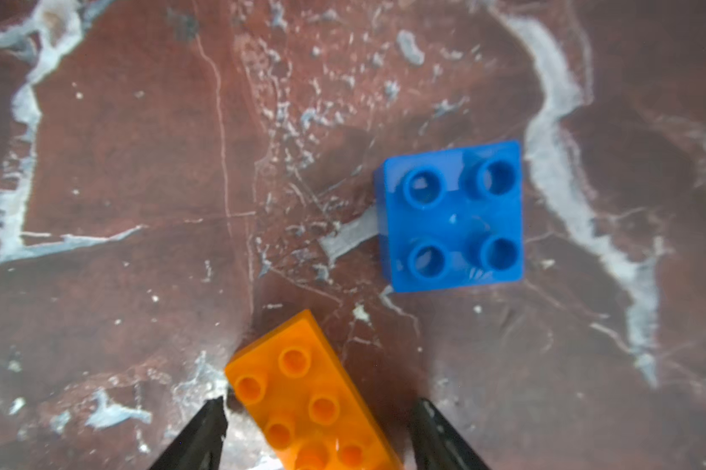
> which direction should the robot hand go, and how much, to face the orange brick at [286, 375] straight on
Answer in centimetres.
left by 0.9, then up by 1.7
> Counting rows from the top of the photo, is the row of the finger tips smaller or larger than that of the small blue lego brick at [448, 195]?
larger
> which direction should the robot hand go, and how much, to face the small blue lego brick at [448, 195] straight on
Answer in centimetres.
right by 3.5, then up by 6.6
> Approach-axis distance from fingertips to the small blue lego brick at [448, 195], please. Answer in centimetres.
1.3
